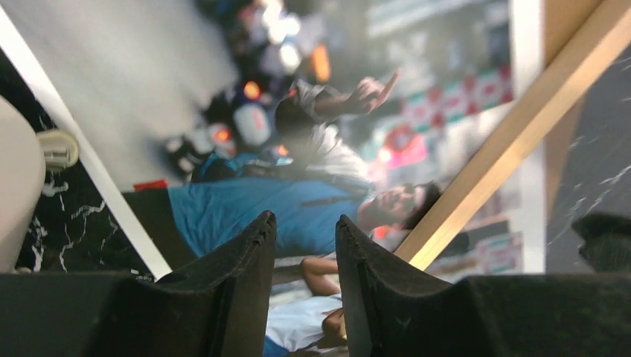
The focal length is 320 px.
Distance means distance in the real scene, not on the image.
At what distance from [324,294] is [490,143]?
0.555 ft

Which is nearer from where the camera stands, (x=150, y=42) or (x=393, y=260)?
(x=393, y=260)

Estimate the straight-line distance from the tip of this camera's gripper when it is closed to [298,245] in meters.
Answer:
0.100

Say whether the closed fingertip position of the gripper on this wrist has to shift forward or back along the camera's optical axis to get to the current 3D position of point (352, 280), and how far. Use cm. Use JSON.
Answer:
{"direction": "back", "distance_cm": 6.0}

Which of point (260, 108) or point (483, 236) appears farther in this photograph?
point (483, 236)

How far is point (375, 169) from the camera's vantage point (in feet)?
0.715

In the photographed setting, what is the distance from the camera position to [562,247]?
0.832 ft

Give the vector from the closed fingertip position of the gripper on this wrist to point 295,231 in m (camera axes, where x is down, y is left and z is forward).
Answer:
(0.019, 0.008, 0.090)

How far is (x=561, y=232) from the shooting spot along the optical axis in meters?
0.247

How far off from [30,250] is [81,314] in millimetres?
292

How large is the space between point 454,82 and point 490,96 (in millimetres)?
26

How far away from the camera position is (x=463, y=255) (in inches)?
9.84

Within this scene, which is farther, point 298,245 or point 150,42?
point 298,245

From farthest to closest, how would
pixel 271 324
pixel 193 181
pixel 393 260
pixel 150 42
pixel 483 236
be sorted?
pixel 271 324, pixel 483 236, pixel 193 181, pixel 150 42, pixel 393 260

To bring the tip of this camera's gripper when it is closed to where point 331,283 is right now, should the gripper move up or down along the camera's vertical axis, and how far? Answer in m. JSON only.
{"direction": "down", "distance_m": 0.065}

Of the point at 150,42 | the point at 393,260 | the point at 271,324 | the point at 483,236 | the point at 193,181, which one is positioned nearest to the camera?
the point at 393,260

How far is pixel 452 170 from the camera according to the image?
0.721ft

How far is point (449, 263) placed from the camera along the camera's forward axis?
253 millimetres

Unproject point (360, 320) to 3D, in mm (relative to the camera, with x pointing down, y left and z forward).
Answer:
(33, -12, 76)

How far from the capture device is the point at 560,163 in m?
0.220

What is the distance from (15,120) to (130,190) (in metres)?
0.073

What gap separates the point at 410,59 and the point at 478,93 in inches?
1.94

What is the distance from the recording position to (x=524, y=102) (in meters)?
0.195

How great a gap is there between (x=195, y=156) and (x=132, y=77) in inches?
2.30

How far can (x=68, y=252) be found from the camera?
24.8 centimetres

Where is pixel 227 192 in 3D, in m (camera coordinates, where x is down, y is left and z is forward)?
(0.007, 0.058, 0.225)

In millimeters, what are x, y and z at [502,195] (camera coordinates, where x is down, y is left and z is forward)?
(10, -138, 228)
